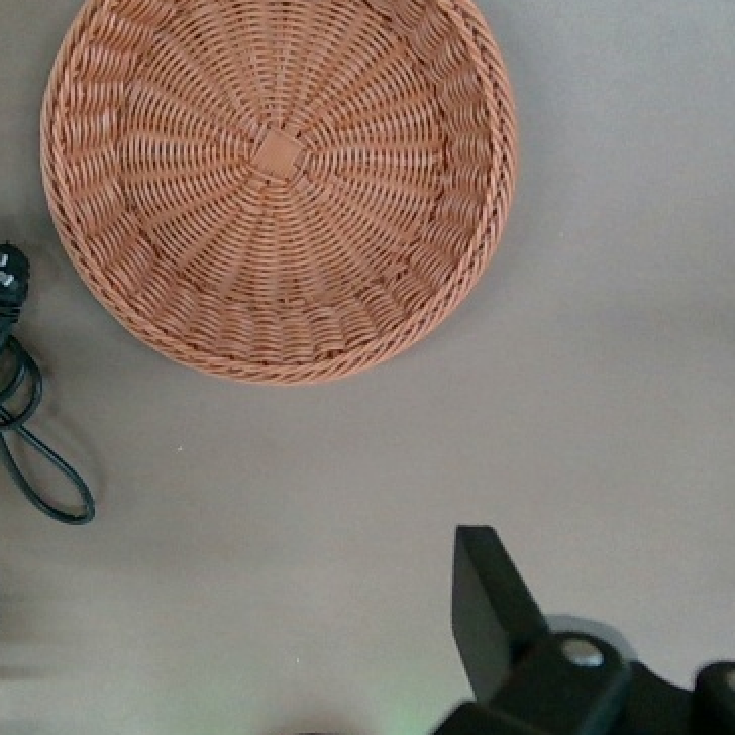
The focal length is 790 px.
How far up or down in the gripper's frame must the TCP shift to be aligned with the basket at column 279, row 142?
8.7 cm up.
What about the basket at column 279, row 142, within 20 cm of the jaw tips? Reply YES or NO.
NO.
